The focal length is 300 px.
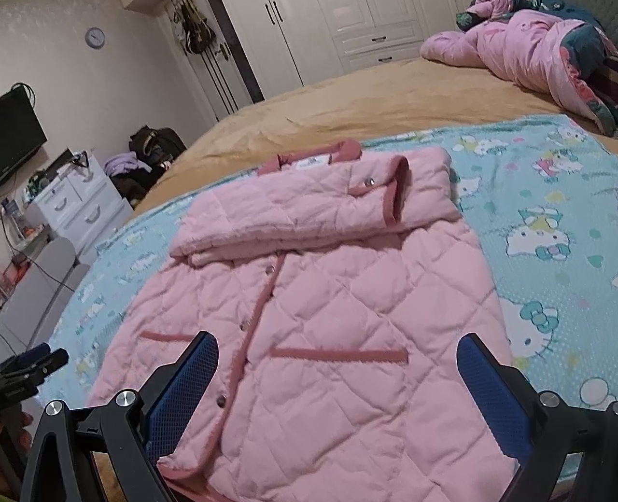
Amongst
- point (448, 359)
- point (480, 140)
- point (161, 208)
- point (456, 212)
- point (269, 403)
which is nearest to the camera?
point (448, 359)

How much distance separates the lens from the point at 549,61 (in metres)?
0.440

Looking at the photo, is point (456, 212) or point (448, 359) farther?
point (456, 212)

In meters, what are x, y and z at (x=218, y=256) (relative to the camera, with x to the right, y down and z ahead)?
(-0.152, 0.009, 0.484)

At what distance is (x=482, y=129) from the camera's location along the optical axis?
0.554 meters

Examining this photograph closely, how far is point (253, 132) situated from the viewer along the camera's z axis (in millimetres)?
1167

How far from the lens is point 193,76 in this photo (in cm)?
289.7

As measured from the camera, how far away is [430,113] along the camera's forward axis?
71.2cm

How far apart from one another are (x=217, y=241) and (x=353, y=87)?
1.139 meters

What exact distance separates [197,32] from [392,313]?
3.351 meters

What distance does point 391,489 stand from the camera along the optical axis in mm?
162

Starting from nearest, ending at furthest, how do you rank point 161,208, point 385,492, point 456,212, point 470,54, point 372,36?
point 385,492
point 456,212
point 161,208
point 470,54
point 372,36

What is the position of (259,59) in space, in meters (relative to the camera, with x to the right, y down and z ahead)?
(-0.510, -1.786, 2.324)

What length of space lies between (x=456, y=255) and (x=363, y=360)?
157mm

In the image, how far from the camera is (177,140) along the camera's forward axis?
226.4 centimetres

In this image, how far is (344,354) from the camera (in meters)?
0.270

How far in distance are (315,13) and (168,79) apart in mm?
1763

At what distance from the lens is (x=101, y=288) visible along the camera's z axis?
2.141ft

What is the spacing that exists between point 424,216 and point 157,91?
320.5cm

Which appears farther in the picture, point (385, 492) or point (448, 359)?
point (448, 359)

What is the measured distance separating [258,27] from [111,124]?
1.541 metres

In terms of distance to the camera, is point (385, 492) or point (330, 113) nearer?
point (385, 492)

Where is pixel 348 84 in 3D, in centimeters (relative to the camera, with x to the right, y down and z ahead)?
(18.4, -84.4, 132.1)
